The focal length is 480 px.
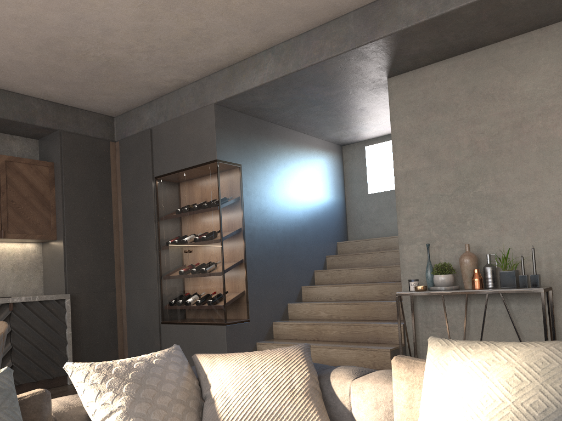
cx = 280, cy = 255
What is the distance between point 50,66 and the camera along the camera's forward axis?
4.46 meters

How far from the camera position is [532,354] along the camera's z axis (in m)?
1.36

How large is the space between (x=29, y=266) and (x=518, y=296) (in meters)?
4.96

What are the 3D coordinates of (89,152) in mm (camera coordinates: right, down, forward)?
(-2197, -1179, 5552)

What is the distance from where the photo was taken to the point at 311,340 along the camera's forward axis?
492 cm

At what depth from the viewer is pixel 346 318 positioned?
16.4ft

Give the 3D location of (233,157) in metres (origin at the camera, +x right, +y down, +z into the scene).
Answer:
(-0.48, -1.00, 4.95)

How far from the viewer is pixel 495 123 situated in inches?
151

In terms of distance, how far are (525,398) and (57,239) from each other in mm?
5130

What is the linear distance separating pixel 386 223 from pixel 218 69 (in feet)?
9.38

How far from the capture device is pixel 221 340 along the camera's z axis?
15.5 feet

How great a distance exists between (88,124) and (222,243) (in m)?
2.32

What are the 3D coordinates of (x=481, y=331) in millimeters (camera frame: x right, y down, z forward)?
(1613, 622, 3908)

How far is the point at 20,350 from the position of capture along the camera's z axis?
4756 mm

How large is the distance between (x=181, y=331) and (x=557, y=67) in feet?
13.4

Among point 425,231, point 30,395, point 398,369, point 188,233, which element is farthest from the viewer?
point 188,233

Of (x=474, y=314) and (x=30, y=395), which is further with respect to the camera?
(x=474, y=314)

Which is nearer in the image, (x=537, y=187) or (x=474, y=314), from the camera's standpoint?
(x=537, y=187)

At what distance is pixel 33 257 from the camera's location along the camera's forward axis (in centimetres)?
547

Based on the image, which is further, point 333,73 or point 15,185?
point 15,185

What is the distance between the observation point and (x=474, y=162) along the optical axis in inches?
155

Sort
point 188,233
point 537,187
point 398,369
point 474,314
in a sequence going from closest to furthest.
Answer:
point 398,369 < point 537,187 < point 474,314 < point 188,233

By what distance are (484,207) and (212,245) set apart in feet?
8.22
